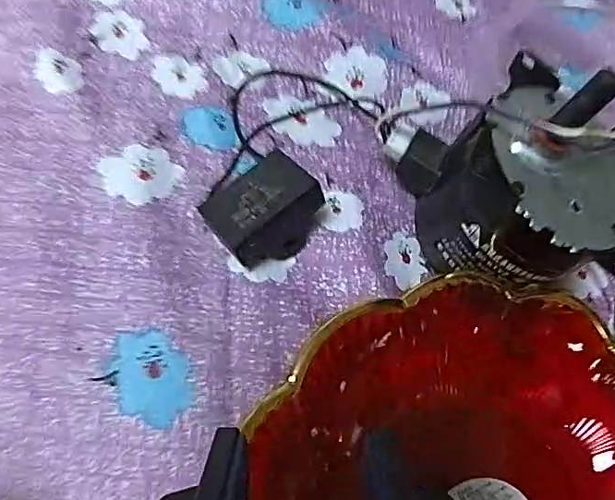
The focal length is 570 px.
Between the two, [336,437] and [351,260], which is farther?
[351,260]

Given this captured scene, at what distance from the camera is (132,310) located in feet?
0.524

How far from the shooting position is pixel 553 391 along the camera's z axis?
0.168m

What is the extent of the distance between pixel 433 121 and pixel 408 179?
0.105 feet

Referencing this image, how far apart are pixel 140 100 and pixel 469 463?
16.1 centimetres

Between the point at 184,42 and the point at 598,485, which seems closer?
the point at 598,485

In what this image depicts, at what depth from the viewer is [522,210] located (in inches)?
5.78

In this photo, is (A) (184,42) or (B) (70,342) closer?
(B) (70,342)

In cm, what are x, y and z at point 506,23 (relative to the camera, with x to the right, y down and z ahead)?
(9.4, -10.9, 24.5)

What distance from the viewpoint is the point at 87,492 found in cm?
13.7

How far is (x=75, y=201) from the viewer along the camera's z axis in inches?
6.60

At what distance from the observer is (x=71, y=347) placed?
0.496 feet

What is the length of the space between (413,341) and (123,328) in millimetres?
85

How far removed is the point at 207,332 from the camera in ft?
0.535

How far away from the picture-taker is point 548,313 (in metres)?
0.166

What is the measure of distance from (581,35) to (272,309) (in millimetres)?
218

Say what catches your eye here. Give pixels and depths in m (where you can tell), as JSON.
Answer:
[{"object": "black capacitor", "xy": [262, 214], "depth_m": 0.165}, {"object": "red glass plate", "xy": [492, 412]}]

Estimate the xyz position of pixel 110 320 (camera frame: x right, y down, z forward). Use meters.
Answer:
(-0.057, 0.020, 0.157)
